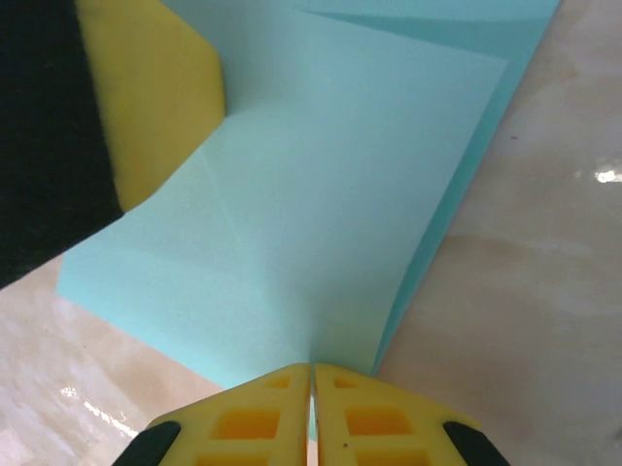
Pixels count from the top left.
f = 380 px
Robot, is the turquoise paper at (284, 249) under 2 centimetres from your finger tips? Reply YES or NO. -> NO
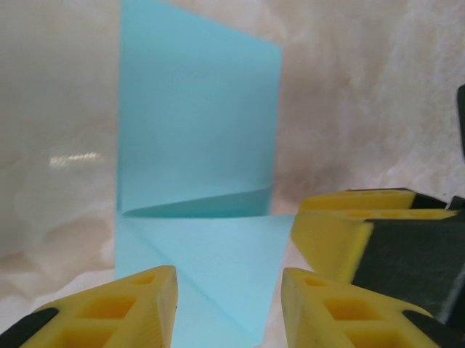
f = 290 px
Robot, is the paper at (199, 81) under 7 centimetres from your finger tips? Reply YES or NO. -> NO
